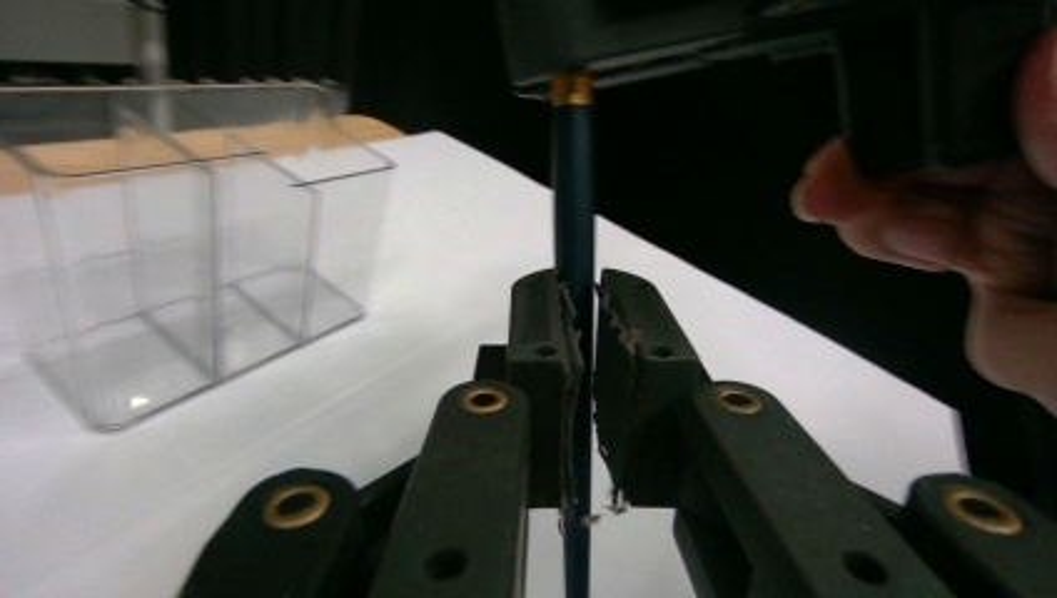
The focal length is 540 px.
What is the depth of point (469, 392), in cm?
6.9
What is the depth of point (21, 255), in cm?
16.2
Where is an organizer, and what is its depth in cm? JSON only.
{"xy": [193, 193], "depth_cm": 17.0}
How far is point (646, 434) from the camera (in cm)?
7.5
